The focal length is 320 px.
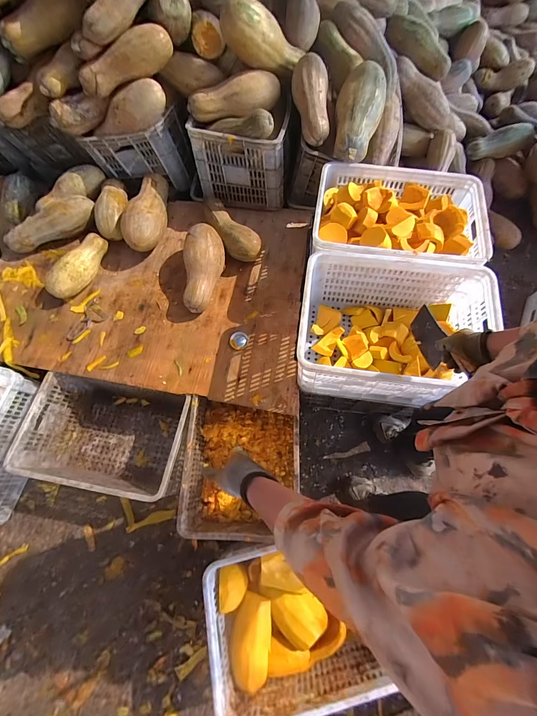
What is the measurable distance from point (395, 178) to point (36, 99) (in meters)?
1.221

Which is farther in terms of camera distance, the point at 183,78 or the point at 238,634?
the point at 183,78

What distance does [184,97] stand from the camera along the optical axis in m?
1.118

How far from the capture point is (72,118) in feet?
3.550

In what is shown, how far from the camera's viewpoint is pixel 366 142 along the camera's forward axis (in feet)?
3.396

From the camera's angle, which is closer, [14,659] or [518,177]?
[14,659]

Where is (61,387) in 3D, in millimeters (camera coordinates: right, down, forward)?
(-733, 98, 1210)

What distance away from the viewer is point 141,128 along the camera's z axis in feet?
3.618

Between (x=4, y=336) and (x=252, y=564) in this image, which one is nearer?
(x=252, y=564)

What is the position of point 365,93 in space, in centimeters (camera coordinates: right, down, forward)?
(32.2, -87.8, 98.9)

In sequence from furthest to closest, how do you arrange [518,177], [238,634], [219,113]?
[518,177] > [219,113] > [238,634]

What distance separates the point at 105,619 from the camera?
1.141m

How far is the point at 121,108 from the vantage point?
1046 millimetres

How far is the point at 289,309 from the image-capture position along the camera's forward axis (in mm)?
1158

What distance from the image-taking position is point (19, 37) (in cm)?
100.2

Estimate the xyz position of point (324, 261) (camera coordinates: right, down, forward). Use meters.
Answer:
(0.169, -0.289, 0.918)

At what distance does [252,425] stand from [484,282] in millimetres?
845

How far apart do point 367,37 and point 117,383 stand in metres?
1.568

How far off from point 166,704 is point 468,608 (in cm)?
133.5

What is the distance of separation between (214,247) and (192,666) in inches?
52.78

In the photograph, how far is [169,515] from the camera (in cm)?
122.5

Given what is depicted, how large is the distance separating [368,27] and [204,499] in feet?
6.142

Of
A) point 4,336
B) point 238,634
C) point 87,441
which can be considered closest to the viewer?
point 238,634
